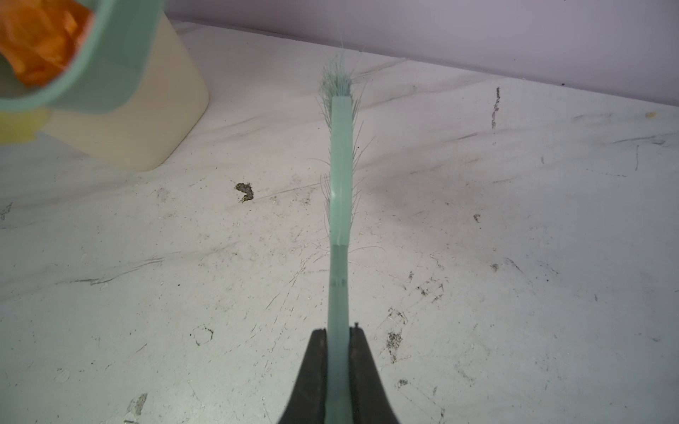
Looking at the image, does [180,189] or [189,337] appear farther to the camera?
[180,189]

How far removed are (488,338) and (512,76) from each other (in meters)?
0.363

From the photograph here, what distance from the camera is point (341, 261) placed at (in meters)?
0.093

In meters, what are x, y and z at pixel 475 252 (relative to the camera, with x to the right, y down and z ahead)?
(0.165, 0.053, 0.280)

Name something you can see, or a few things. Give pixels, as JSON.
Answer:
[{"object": "brush", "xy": [340, 165]}]

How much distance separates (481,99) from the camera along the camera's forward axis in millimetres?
348

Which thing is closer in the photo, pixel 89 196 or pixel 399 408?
pixel 399 408

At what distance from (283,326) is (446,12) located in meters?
0.450

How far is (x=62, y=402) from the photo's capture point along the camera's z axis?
0.262m

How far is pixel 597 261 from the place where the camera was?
0.875ft

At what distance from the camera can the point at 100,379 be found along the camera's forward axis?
10.52 inches

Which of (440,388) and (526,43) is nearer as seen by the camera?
(440,388)

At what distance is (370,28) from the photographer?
0.394 meters

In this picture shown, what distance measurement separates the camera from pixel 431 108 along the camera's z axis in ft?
1.149

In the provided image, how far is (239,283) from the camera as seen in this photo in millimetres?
290

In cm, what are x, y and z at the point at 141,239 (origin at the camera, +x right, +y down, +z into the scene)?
(-25.9, 4.4, 31.9)

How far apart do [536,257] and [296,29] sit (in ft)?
1.629

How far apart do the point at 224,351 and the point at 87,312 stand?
0.607ft
